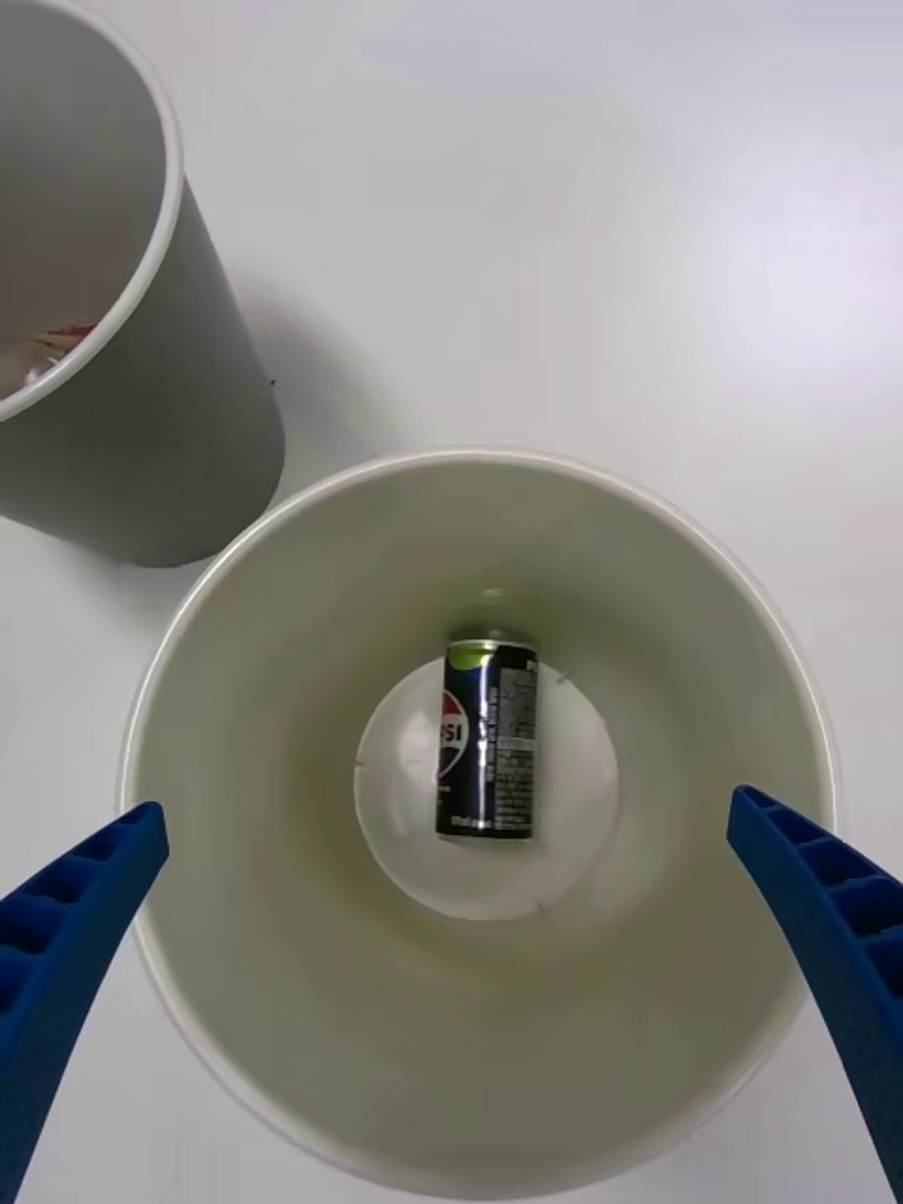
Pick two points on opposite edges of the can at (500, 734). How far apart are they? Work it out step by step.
Actual size ≈ 4.9 cm
Edge pixels: (440, 733), (536, 736)
Size in the image = √((536 − 440)² + (736 − 733)²) = 96 px
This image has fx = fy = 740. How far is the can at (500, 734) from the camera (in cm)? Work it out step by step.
Distance = focal length × actual size / size in the image = 740 × 4.9 / 96 = 37.8 cm
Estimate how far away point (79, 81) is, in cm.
28.7
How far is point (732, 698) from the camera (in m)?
0.25
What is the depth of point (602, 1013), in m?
0.24
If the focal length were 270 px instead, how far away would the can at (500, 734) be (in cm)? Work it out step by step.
Distance = focal length × actual size / size in the image = 270 × 4.9 / 96 = 13.8 cm
